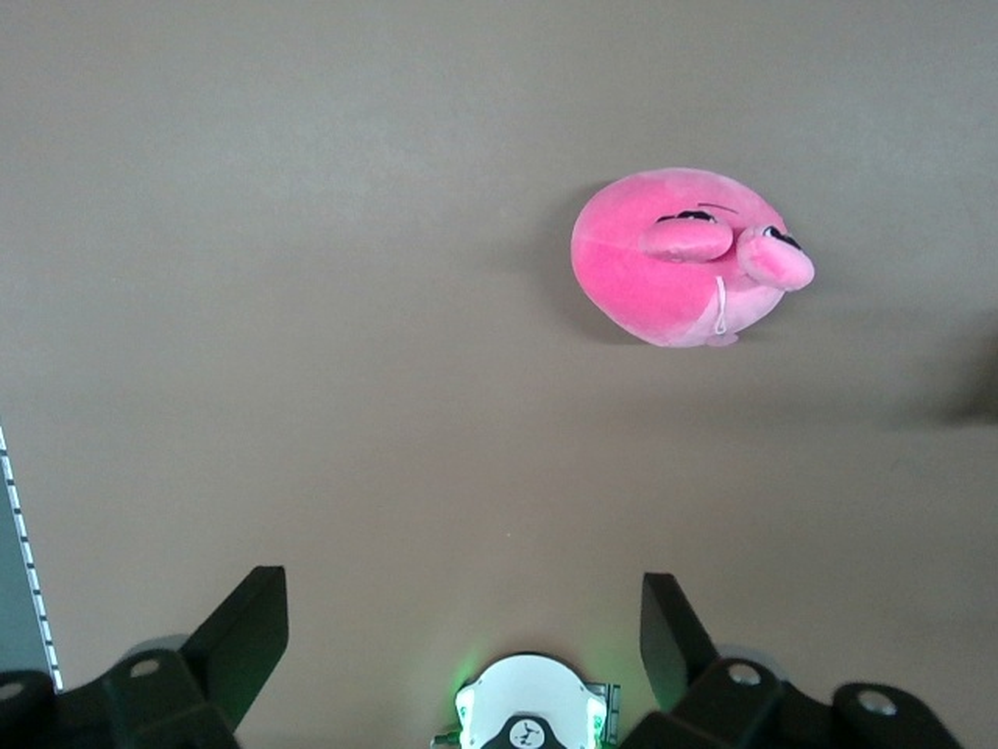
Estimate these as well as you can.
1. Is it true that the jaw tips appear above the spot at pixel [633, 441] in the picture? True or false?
False
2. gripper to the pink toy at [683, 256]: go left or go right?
right
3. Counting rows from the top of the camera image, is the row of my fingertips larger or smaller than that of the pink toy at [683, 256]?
Larger
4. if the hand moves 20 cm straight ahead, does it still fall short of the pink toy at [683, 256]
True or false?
True
